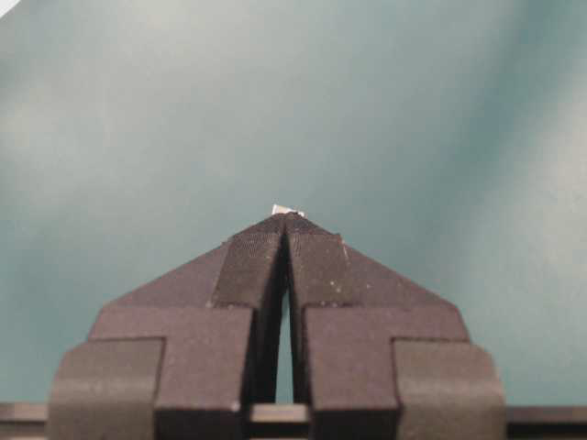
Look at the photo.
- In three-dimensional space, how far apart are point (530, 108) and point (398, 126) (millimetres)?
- 69 millimetres.
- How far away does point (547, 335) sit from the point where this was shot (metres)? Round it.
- 0.22 metres.
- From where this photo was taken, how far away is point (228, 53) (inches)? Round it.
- 12 inches.
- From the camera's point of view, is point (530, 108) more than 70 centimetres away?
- No.
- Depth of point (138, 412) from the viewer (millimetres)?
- 64 millimetres.
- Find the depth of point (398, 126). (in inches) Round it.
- 11 inches.
